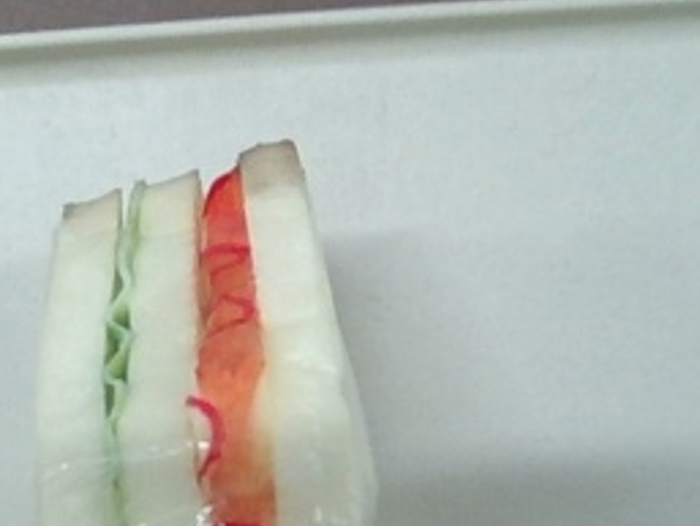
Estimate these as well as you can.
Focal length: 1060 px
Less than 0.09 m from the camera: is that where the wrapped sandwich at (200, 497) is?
Nope.
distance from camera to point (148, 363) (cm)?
I'd say 14.7 cm.
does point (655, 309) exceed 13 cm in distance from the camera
Yep.
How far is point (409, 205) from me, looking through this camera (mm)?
271 mm from the camera.
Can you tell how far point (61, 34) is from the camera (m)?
Somewhere near 0.264 m.
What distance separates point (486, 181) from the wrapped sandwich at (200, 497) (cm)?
15.6 cm or so.
